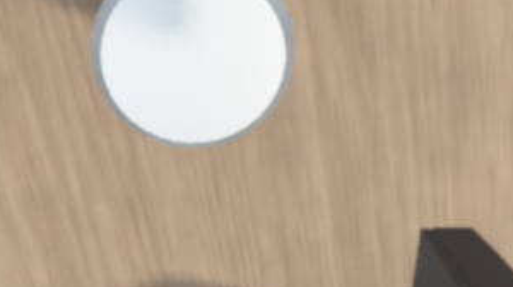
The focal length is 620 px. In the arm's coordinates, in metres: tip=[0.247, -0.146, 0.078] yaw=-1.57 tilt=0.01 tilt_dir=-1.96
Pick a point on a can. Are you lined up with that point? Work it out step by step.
Can: at (192, 40)
Spot straight below the gripper: (160, 79)
Gap right in the picture ≈ 0.010 m
Gap up in the picture ≈ 0.013 m
Picture right, in the arm's axes = (cos(yaw), sin(yaw)) = (cos(-1.57), sin(-1.57)) = (0.001, -1.000)
Picture up, in the arm's axes = (-sin(yaw), cos(yaw)) = (1.000, 0.001)
Move = gap right × picture right + gap up × picture up = 0.010 × (0.001, -1.000) + 0.013 × (1.000, 0.001) = (0.013, -0.010) m
Goal = tip + move = (0.247, -0.146) + (0.013, -0.010) = (0.260, -0.156) m
Length of the move = √(0.013² + (-0.010)²) = 0.016 m
Lined up (within 0.02 m)? 0.016 < 0.02, so yes
